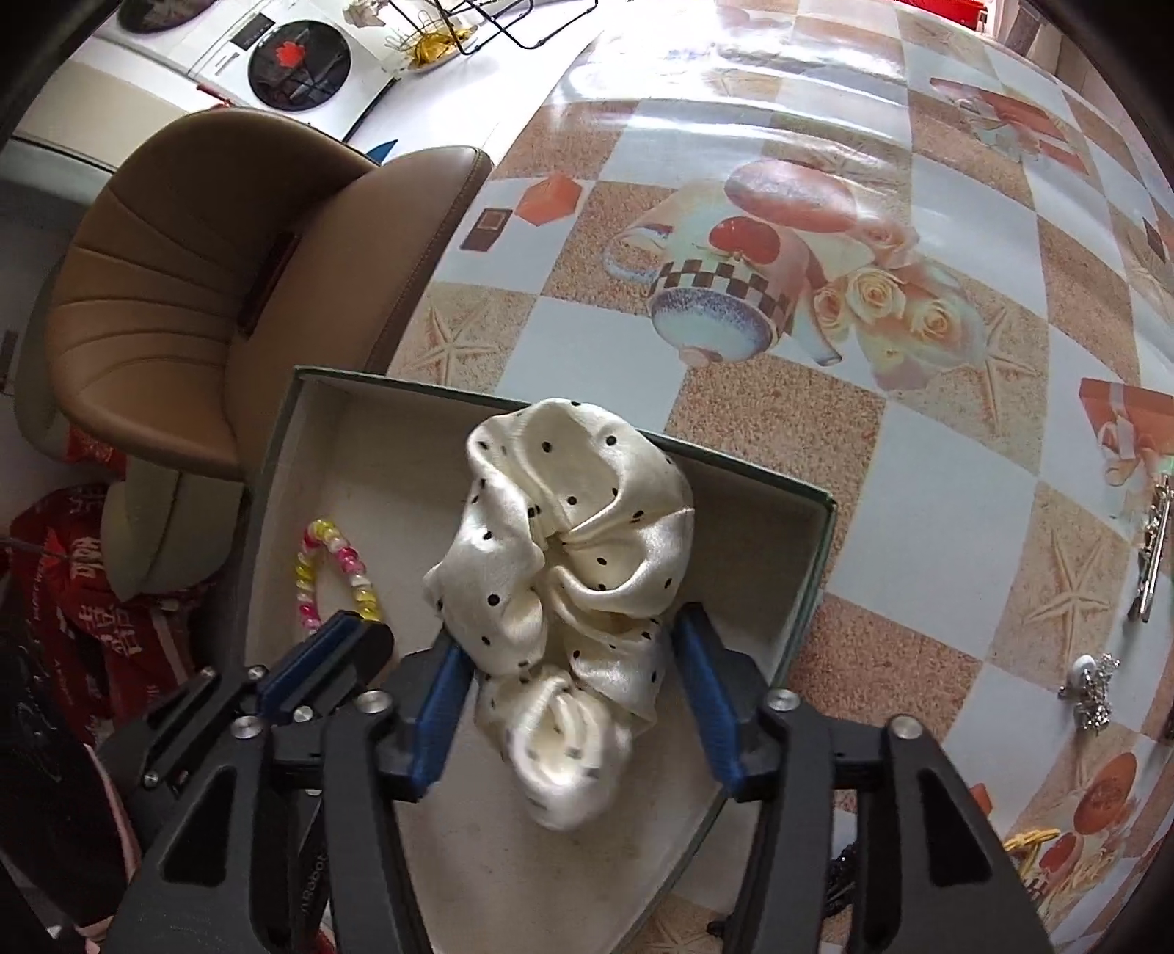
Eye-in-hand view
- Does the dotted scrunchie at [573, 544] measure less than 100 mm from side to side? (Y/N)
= Y
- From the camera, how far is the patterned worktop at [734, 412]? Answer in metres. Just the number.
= 0.134
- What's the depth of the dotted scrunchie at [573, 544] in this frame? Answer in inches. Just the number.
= 4.1
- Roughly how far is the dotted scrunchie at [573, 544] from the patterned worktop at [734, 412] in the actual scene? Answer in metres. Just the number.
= 0.070
